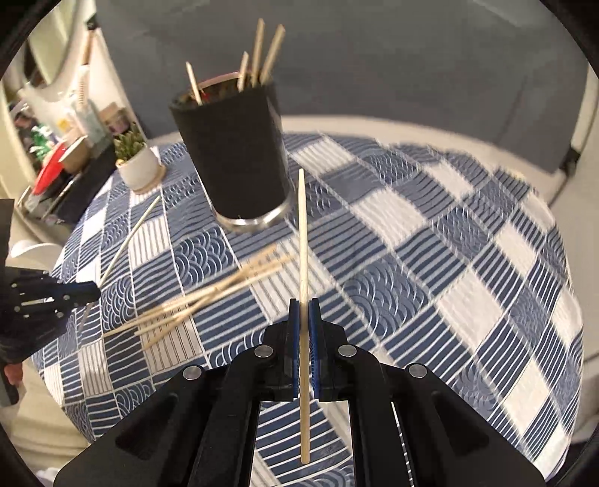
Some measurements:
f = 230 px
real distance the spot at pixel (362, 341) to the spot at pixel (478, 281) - 15.6 cm
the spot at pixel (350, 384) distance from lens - 6.7 cm
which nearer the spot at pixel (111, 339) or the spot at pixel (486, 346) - The spot at pixel (486, 346)
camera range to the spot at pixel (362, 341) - 19.0 cm
